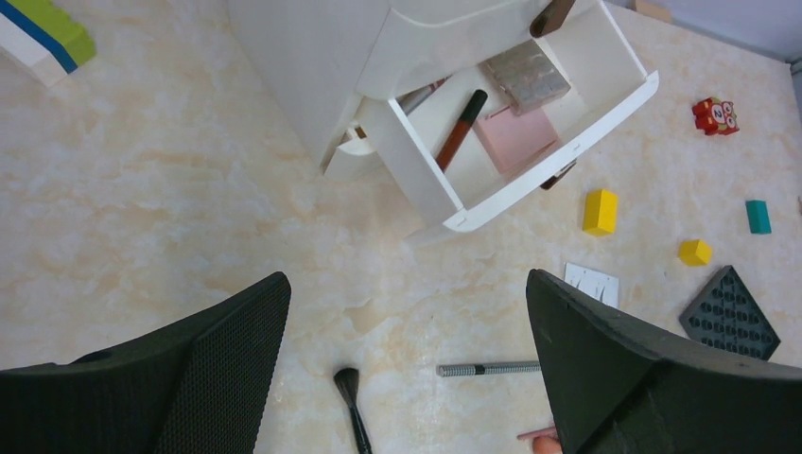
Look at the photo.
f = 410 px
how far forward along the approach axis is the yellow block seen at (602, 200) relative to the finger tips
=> 255 millimeters.
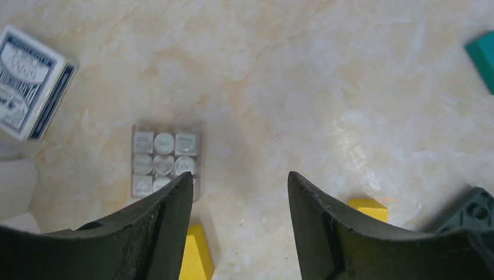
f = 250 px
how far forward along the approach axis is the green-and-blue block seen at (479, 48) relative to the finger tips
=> 111 millimeters.
